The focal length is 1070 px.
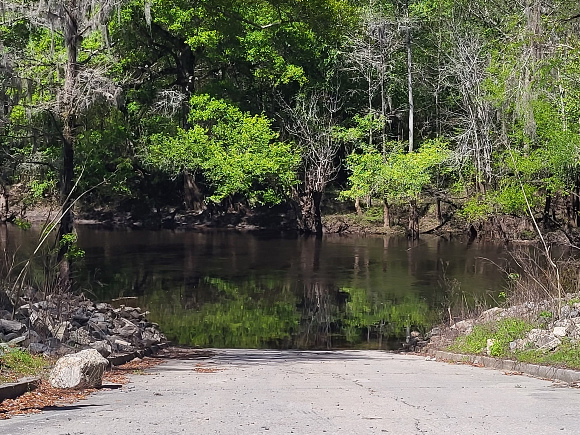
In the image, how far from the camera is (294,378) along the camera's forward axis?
16.1 meters

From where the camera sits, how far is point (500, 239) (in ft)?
191

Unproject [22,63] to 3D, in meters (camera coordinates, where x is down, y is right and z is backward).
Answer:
(-5.69, -9.88, -40.81)

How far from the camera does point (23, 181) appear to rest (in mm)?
59672

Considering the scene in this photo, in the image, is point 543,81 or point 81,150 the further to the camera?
point 81,150

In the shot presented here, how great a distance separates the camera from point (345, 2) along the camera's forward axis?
32.1 metres

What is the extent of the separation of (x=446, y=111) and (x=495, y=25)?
840cm

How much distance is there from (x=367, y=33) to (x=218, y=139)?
1125cm

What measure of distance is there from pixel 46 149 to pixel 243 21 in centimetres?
1190

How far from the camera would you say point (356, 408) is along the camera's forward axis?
37.1 feet

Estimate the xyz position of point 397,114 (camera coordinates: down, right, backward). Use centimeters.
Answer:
(-639, 672, -6672)

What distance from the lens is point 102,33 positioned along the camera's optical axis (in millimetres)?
36196

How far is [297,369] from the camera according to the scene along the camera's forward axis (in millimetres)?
18327

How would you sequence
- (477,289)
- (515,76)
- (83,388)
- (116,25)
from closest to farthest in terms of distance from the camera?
(83,388) → (515,76) → (477,289) → (116,25)

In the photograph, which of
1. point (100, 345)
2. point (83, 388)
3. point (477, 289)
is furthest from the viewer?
point (477, 289)

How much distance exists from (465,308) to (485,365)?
1116 centimetres

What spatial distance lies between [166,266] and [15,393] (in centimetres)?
3457

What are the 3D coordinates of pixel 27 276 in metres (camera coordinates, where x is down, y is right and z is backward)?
(1.53, -6.66, -27.67)

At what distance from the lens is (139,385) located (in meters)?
14.8

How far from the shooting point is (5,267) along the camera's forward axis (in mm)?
22399

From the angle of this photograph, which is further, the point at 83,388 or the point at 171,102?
the point at 171,102

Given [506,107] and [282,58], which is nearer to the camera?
[506,107]

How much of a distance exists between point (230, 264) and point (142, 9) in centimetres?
1408
